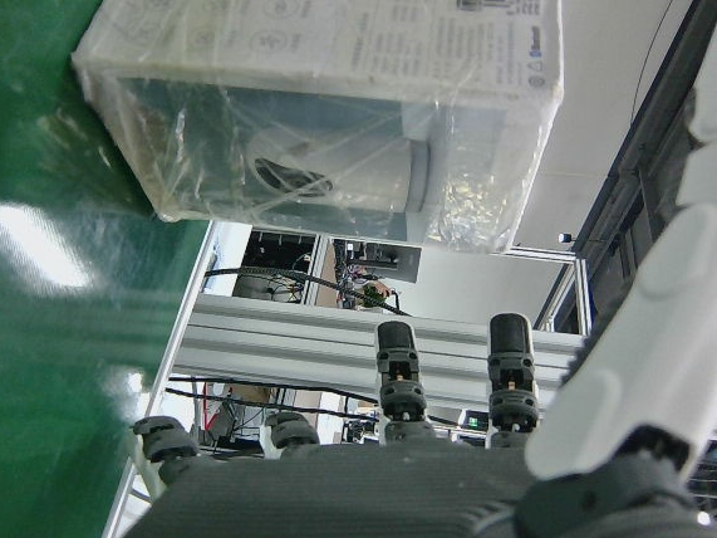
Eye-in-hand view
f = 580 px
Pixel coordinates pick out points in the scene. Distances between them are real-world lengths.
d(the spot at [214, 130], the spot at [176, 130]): 1.4 cm
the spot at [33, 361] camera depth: 17.9 cm
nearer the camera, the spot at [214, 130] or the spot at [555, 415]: the spot at [555, 415]
